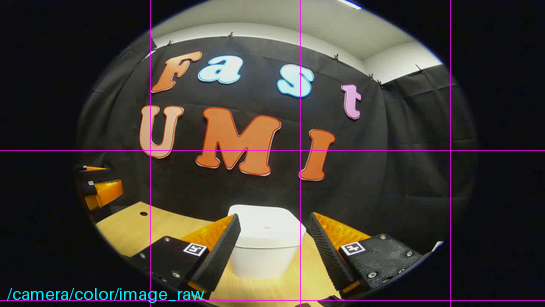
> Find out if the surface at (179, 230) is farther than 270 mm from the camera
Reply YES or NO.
YES
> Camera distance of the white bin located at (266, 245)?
Depth: 248 mm.
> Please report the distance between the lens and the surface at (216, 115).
About 568 mm.
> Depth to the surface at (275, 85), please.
The surface at (275, 85) sits about 614 mm away.
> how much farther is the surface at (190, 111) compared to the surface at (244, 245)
My estimate is 296 mm.
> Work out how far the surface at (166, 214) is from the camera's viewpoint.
553 mm.
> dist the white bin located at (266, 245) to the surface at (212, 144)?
About 531 mm apart.
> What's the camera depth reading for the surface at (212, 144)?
Maybe 596 mm.
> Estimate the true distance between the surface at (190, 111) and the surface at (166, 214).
Roughly 680 mm.
